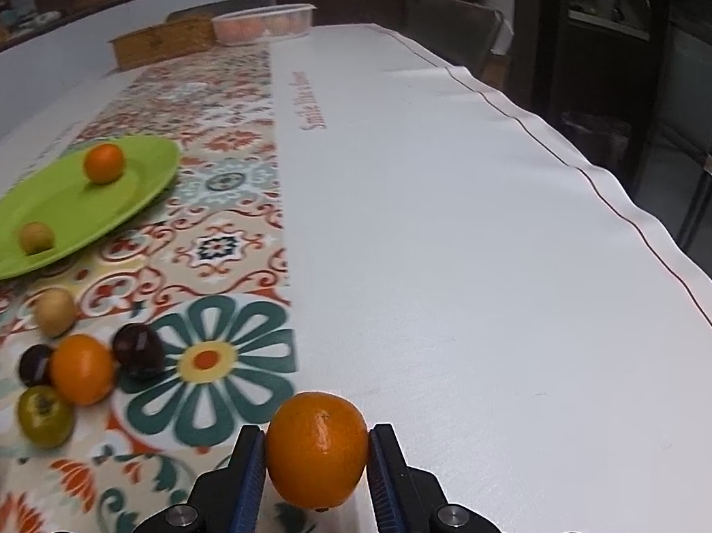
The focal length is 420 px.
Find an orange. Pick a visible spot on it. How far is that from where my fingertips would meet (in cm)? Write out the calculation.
Where the fingertips would meet: at (320, 439), depth ≈ 12.9 cm
Orange: at (315, 443), depth ≈ 10.7 cm
Forward = object depth - fingertip depth = 10.7 - 12.9 = -2.2 cm
Right of the fingertips ≈ -0.1 cm
Down from the fingertips ≈ -0.5 cm
Total distance = √(forward² + right² + down²) = √((-2.2)² + (-0.1)² + (-0.5)²) = 2.3 cm
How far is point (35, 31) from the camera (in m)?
1.259
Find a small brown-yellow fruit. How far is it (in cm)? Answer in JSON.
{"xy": [54, 308], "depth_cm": 20.6}
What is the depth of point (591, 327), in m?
0.191
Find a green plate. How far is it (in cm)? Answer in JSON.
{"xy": [58, 197], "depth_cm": 34.1}
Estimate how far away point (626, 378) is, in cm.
16.7
